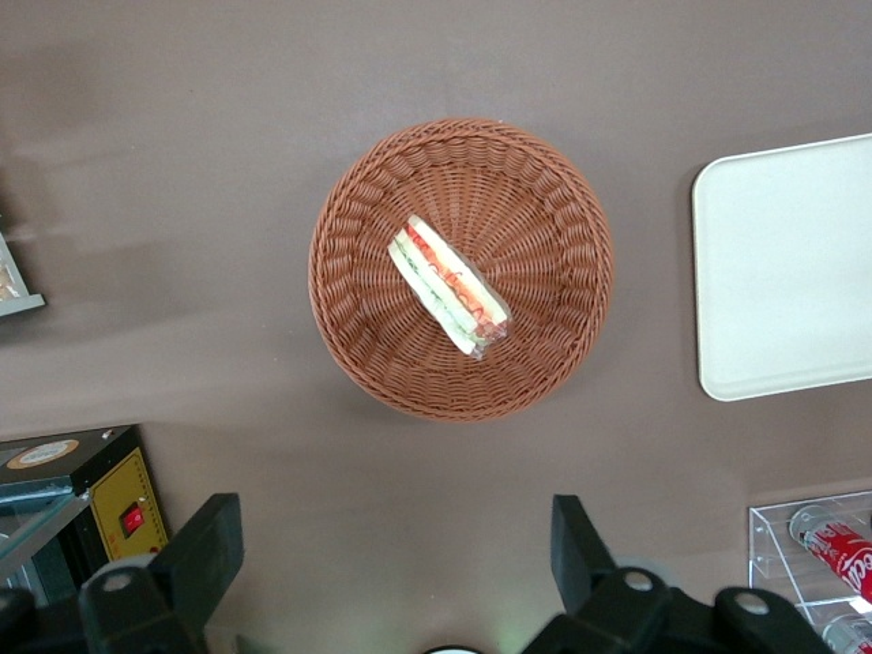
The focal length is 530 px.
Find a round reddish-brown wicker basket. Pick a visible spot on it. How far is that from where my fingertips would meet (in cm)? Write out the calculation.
Where the fingertips would meet: at (400, 503), depth ≈ 16.3 cm
Round reddish-brown wicker basket: at (492, 187), depth ≈ 52.4 cm
Forward = object depth − fingertip depth = 52.4 − 16.3 = 36.1 cm
Right of the fingertips ≈ 6.4 cm
Down from the fingertips ≈ -19.8 cm
Straight-line distance = √(forward² + right² + down²) = √(36.1² + 6.4² + (-19.8)²) = 41.7 cm
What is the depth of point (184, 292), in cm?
55.7
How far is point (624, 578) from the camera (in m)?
0.105
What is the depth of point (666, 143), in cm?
53.0
